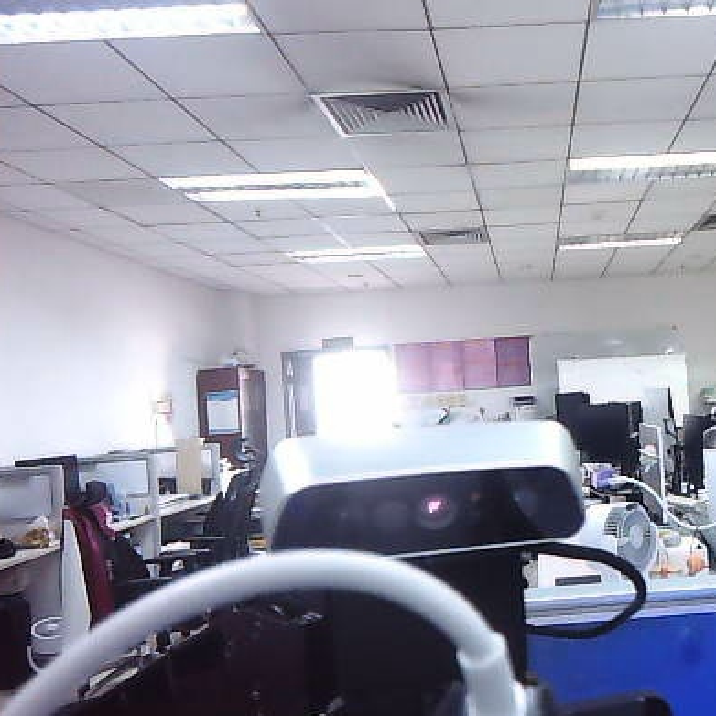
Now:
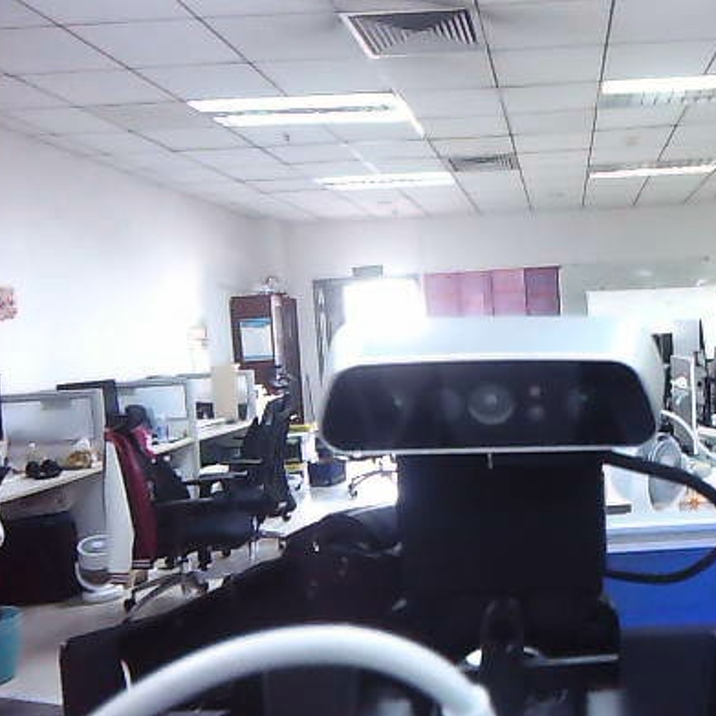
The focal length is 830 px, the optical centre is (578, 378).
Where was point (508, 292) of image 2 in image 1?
[478, 362]
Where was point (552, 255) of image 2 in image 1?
[522, 325]
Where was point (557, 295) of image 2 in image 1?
[528, 365]
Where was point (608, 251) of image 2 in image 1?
[578, 321]
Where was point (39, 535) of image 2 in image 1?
out of view
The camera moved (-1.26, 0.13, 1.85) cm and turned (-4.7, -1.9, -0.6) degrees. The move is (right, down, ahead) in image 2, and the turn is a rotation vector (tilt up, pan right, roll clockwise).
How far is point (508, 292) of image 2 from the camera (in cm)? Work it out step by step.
In image 1: (478, 362)
Lens distortion: small
With the camera's turn undone = (478, 362) rotated by (4.7, 1.9, 0.6) degrees = (506, 293)
Parallax in x = 506 - 508 = -2 px, too small to triangulate
Estimated depth ≈ 709.8 cm
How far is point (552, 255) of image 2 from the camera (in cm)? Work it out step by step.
In image 1: (522, 325)
Lens distortion: small
With the camera's turn undone = (522, 325) rotated by (4.7, 1.9, 0.6) degrees = (550, 256)
Parallax in x = 550 - 552 = -2 px, too small to triangulate
Estimated depth ≈ 713.8 cm
